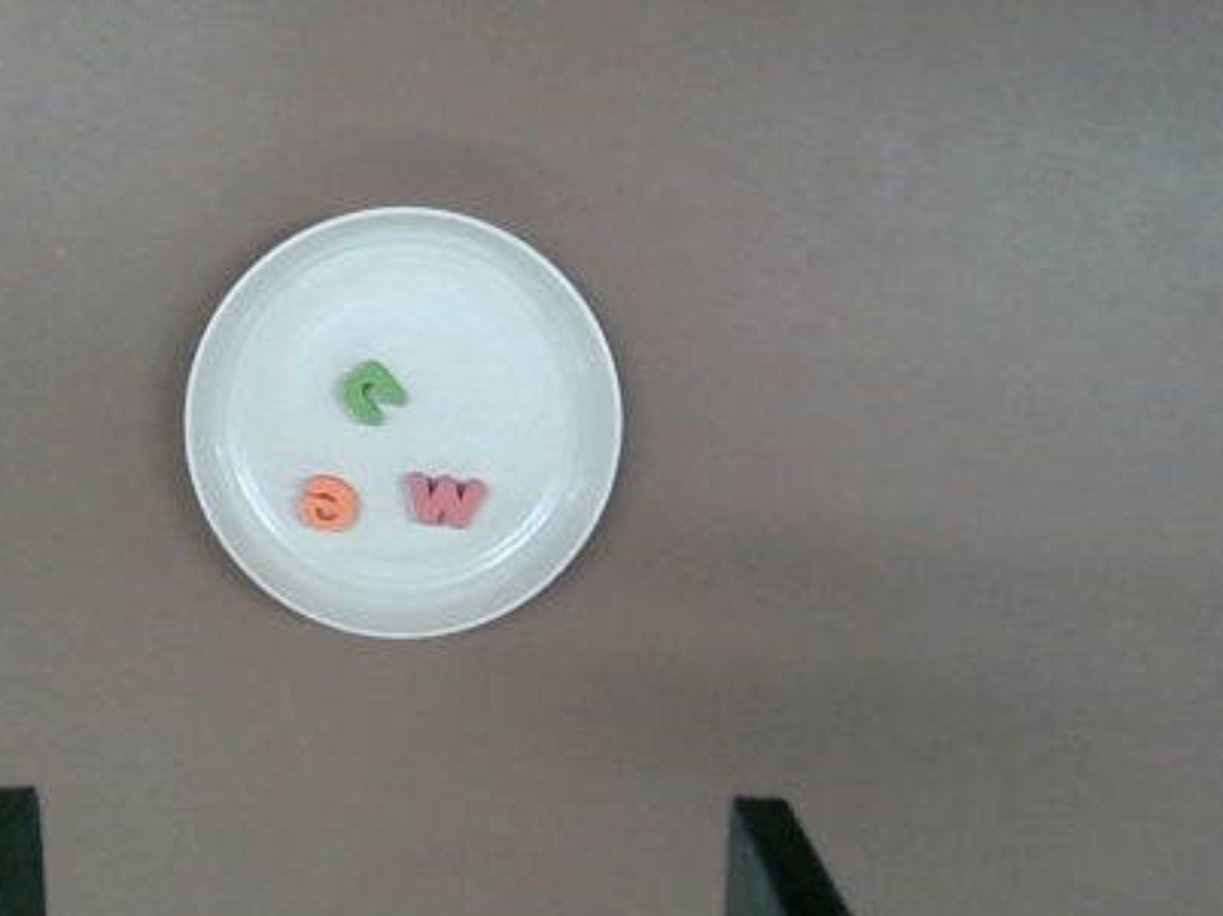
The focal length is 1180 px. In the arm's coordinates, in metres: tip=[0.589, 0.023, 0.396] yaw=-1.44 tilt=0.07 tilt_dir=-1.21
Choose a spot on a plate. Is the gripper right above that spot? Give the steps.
Plate: pixel (400, 421)
Spot straight below the gripper: (385, 439)
Gap right in the picture ≈ 0.006 m
Gap up in the picture ≈ 0.008 m
Picture right, in the arm's axes = (cos(yaw), sin(yaw)) = (cos(-1.44), sin(-1.44)) = (0.130, -0.991)
Picture up, in the arm's axes = (-sin(yaw), cos(yaw)) = (0.991, 0.130)
Move = gap right * picture right + gap up * picture up = 0.006 * (0.130, -0.991) + 0.008 * (0.991, 0.130) = (0.009, -0.005) m
New position = tip + move = (0.589, 0.023) + (0.009, -0.005) = (0.598, 0.018) m
Distance to move = sqrt(0.009^2 + (-0.005)^2) = 0.010 m
Lined up (within 0.02 m)? 0.010 < 0.02, so yes
